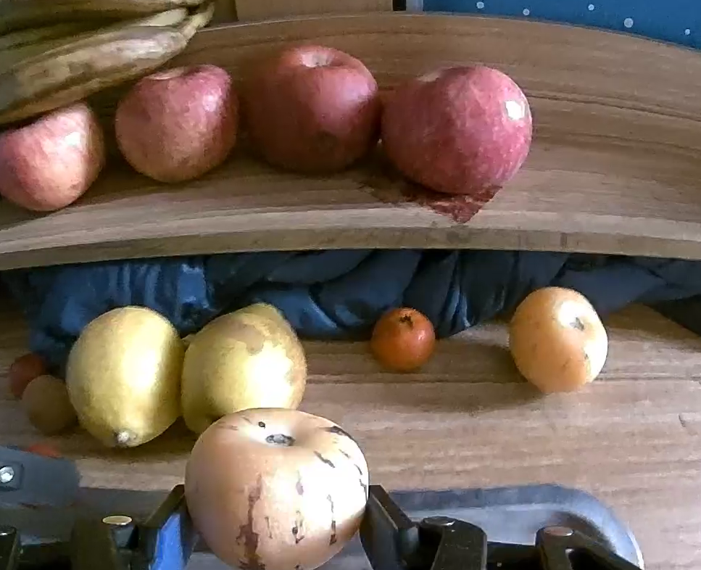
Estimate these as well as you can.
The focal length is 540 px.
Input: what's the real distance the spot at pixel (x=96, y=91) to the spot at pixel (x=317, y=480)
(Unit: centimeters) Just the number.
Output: 21.8
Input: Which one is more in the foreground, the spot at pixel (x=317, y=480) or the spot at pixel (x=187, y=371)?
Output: spot at pixel (x=317, y=480)
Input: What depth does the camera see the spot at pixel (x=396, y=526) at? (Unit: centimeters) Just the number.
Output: 10.0
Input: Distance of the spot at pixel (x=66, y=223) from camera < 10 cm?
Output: no
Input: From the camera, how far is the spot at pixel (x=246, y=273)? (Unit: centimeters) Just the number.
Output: 25.7
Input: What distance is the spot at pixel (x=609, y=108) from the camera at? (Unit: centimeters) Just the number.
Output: 29.4
